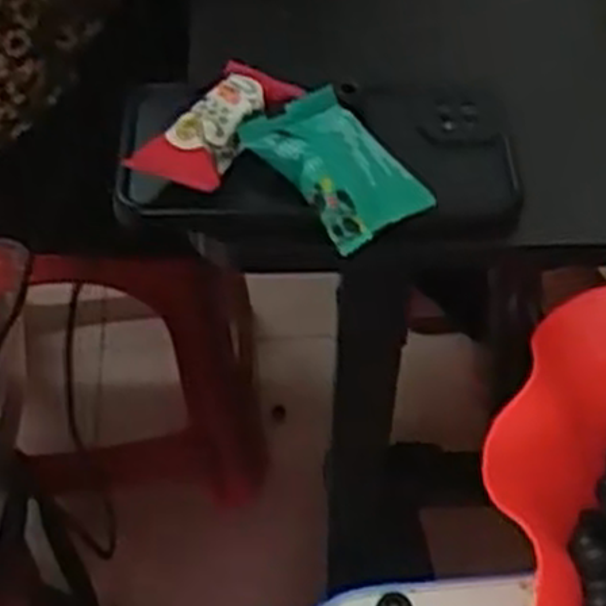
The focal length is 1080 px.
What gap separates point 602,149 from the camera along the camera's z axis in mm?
571

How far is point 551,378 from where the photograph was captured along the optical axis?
0.450m

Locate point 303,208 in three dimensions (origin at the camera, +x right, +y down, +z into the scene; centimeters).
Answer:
(0.1, -3.7, 43.2)

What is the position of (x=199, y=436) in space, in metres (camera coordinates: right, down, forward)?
(-0.105, 0.137, 1.119)

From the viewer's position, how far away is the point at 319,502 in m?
1.260

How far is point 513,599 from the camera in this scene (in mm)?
446

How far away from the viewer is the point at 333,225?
41.3cm

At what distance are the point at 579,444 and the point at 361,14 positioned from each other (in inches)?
11.06

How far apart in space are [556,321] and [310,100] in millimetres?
141

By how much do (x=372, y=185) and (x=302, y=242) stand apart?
0.040 m

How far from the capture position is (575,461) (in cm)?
45.5

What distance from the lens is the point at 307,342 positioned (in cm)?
141.2

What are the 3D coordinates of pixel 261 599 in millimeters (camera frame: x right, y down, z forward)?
(-46, 339, 1240)

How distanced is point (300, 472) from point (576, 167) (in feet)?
2.479

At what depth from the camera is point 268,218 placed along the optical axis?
433 millimetres

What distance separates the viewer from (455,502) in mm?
645
